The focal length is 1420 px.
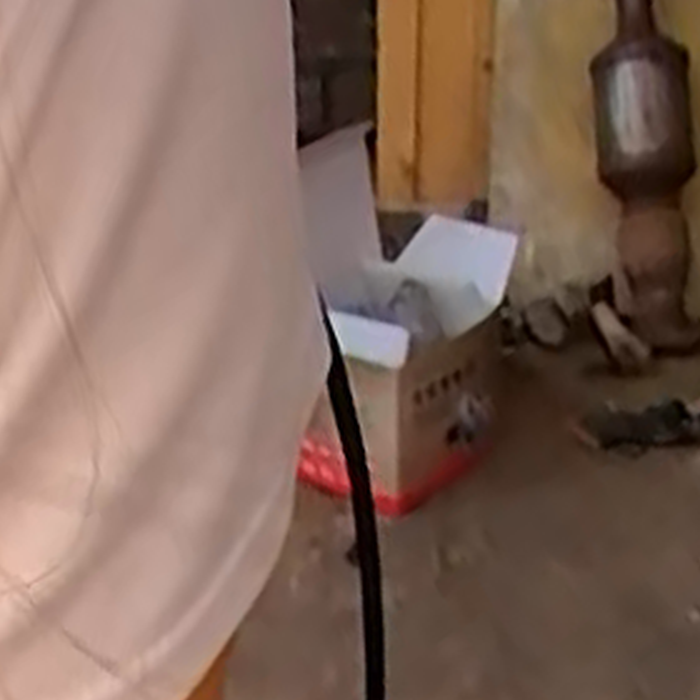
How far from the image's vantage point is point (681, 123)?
172.1 cm

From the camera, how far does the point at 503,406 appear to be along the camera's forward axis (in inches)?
60.26

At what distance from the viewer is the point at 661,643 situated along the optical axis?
3.809 ft

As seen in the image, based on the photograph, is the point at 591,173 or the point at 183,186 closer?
the point at 183,186

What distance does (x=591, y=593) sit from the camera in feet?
4.094

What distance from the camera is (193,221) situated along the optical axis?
0.651ft

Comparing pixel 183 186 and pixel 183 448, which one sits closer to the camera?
pixel 183 186

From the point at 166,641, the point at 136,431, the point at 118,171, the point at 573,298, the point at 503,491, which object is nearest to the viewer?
the point at 118,171

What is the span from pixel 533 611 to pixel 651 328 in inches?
22.78

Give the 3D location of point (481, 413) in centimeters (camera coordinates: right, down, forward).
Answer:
(13.9, 6.8, 149.9)

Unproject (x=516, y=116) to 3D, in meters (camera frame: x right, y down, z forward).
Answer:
(0.200, -0.278, 1.738)

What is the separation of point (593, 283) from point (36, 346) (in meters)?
1.578

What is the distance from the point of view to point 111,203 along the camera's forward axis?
0.609ft

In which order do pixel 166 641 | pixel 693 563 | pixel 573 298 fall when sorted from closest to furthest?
pixel 166 641 → pixel 693 563 → pixel 573 298

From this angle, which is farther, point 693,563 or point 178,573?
point 693,563

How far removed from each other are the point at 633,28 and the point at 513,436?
0.567 meters

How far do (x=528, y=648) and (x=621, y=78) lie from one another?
0.830m

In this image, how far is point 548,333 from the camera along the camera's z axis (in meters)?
1.685

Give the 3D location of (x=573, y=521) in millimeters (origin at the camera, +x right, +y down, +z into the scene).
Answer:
(219, 168, 1376)

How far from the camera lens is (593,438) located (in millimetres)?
1473

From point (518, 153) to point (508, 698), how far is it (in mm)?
808

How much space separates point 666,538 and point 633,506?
69mm

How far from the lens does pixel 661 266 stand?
5.568 ft
